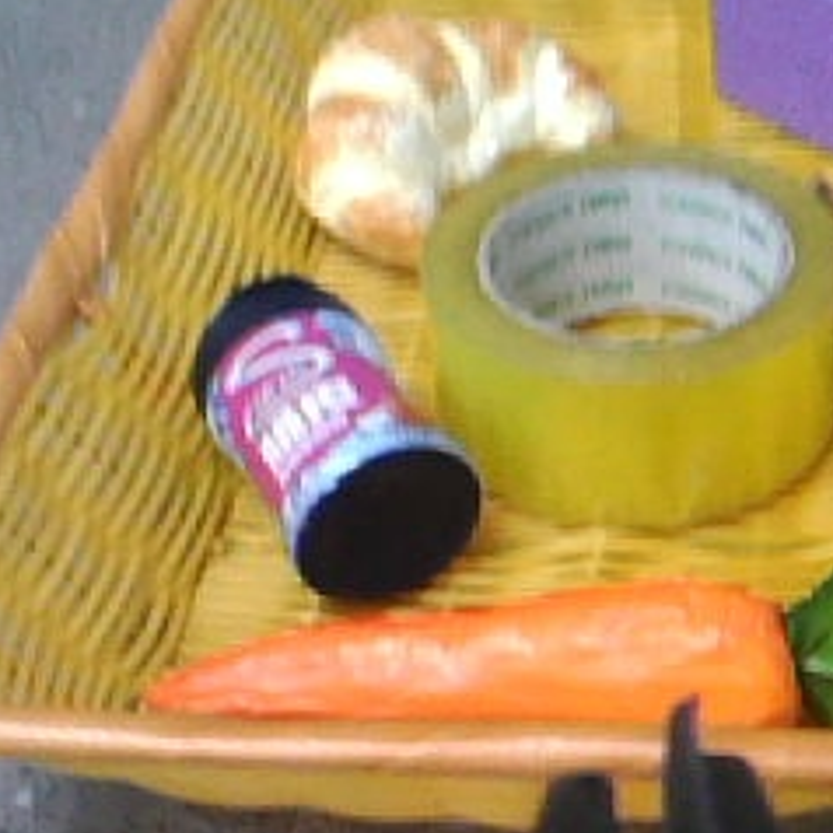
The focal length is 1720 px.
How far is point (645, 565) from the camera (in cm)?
42.6
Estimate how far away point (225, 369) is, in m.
0.423
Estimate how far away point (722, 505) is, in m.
0.431
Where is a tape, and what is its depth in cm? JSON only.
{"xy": [638, 302], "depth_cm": 49.7}
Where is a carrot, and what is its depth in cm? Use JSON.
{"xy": [628, 645], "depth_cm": 35.8}
